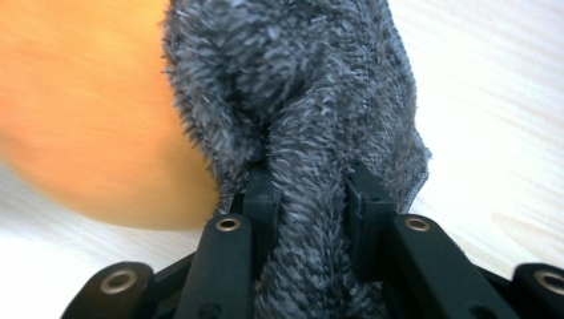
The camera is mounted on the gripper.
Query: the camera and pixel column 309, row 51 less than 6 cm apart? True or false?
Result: False
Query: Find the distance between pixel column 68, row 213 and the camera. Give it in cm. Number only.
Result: 15.6
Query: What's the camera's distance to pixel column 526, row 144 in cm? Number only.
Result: 20.3
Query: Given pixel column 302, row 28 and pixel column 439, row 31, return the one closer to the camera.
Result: pixel column 302, row 28
